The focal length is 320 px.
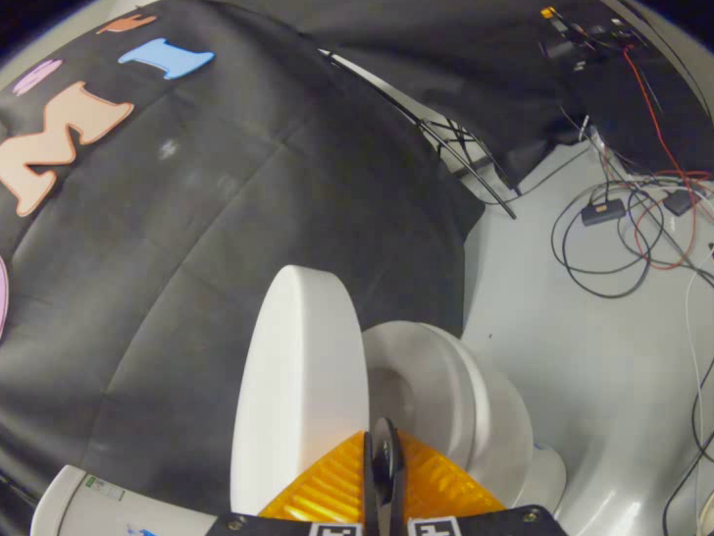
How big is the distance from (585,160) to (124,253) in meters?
1.305

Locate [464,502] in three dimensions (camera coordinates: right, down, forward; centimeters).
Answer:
(3.3, 8.1, 6.9)

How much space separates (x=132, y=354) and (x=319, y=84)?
867 millimetres

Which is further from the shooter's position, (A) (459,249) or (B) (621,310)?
(A) (459,249)

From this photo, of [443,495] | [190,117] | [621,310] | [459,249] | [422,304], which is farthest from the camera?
[459,249]

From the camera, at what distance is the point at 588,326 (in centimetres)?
52.1

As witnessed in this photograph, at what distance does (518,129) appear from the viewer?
96.8cm

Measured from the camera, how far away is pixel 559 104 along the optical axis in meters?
0.835

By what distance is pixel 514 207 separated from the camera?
3.346ft

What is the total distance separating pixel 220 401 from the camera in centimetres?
53.1

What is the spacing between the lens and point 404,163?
853 millimetres

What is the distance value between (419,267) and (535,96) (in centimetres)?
85.4

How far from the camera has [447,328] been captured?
0.814 m

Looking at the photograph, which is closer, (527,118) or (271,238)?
(271,238)

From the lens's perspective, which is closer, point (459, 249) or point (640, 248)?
point (640, 248)

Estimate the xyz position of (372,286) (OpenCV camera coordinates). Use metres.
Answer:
(0.034, 0.046, 0.717)

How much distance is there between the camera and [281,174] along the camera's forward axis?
0.645 meters

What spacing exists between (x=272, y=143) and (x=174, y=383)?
0.595m

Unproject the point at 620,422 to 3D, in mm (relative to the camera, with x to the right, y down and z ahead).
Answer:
(438, 271, 333)

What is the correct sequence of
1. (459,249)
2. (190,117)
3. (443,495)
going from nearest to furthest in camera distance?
(443,495) < (190,117) < (459,249)

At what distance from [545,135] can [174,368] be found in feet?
4.561

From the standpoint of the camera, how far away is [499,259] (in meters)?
0.914

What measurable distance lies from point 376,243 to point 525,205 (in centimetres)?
60.2
